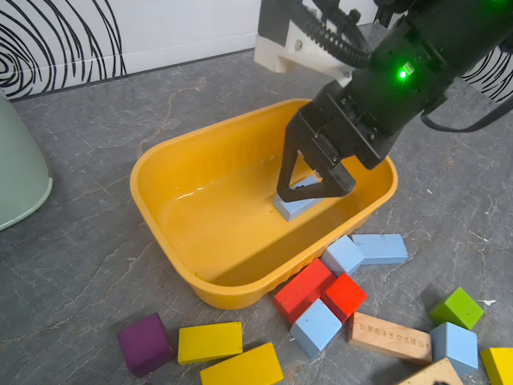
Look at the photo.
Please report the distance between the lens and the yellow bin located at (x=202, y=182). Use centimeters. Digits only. 32.5
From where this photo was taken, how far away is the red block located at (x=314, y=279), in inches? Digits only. 11.0
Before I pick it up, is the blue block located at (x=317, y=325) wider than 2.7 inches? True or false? false
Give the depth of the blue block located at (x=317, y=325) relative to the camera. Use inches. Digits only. 9.5
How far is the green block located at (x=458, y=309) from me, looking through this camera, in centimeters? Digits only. 27.3
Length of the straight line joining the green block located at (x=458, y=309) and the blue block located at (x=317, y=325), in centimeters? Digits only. 14.0
